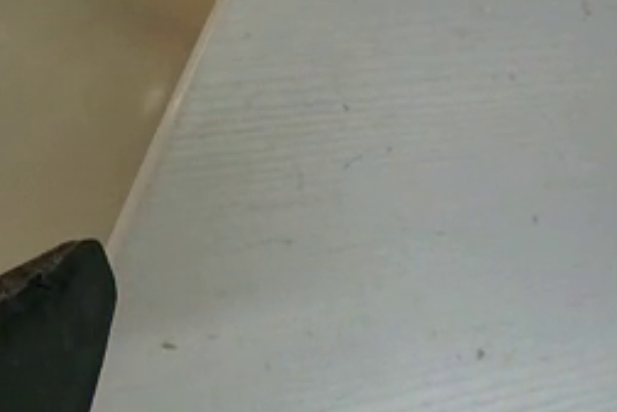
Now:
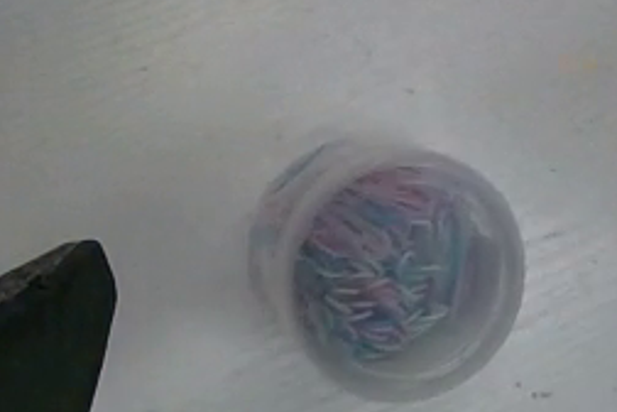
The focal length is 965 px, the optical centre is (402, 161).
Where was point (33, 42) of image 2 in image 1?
[538, 139]
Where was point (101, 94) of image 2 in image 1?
[576, 193]
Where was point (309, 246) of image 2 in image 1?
out of view
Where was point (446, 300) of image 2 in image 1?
out of view
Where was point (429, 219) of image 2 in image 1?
out of view
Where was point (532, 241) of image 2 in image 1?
out of view
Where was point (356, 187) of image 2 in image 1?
out of view
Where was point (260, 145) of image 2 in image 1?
out of view
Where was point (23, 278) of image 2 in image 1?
on the gripper
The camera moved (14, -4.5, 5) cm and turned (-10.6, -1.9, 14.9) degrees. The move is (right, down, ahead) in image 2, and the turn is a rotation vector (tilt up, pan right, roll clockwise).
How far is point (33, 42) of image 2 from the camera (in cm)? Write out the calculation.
In image 1: (538, 139)
Lens distortion: small
With the camera's turn undone = (538, 139) rotated by (10.6, 1.9, -14.9) degrees = (540, -81)
Parallax in x = 540 - 33 = 507 px
Pixels from centre = 540 - 402 = 138 px
Depth = (focal length * move right - pixels from centre * move ahead) / parallax = (965 * 14 - 138 * 5) / 507 = (13510 - 690) / 507 = 12820 / 507 = 25.3 cm
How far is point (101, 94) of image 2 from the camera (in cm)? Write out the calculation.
In image 1: (576, 193)
Lens distortion: small
With the camera's turn undone = (576, 193) rotated by (10.6, 1.9, -14.9) degrees = (591, -36)
Parallax in x = 591 - 101 = 490 px
Pixels from centre = 591 - 402 = 189 px
Depth = (focal length * move right - pixels from centre * move ahead) / parallax = (965 * 14 - 189 * 5) / 490 = (13510 - 945) / 490 = 12565 / 490 = 25.6 cm
